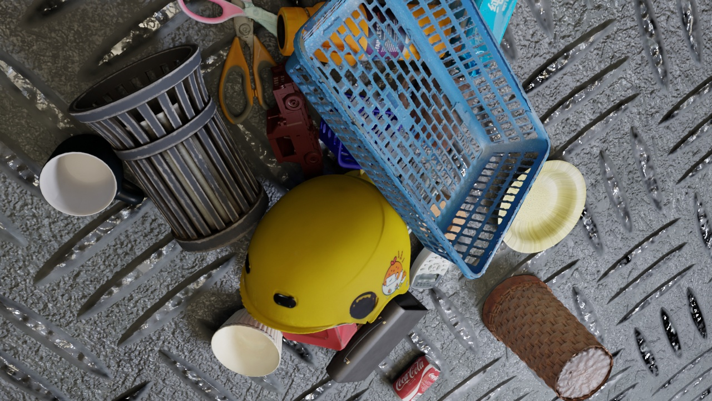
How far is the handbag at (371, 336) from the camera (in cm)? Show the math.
Opposite edges: (415, 298), (335, 382)
Physical span parallel to the image plane: about 19.3 cm
Span in pixels = sqrt((415 - 335)^2 + (382 - 298)^2) = 116 px
Focal length: about 510 px
Distance = focal length * physical span / span in pixels = 510 * 19.3 / 116 = 84.9 cm
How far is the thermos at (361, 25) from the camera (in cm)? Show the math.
Opposite edges: (278, 24), (450, 22)
Physical span parallel to the image plane: about 23.3 cm
Span in pixels = sqrt((450 - 278)^2 + (24 - 22)^2) = 172 px
Distance = focal length * physical span / span in pixels = 510 * 23.3 / 172 = 69.1 cm
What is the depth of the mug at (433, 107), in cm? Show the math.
Opposite edges: (412, 61), (471, 149)
Physical span parallel to the image plane: about 15.9 cm
Span in pixels = sqrt((471 - 412)^2 + (149 - 61)^2) = 106 px
Distance = focal length * physical span / span in pixels = 510 * 15.9 / 106 = 76.5 cm
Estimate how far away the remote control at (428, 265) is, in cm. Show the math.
Opposite edges: (435, 253), (415, 288)
Physical span parallel to the image plane: about 7.3 cm
Span in pixels = sqrt((435 - 415)^2 + (288 - 253)^2) = 40 px
Distance = focal length * physical span / span in pixels = 510 * 7.3 / 40 = 93.1 cm
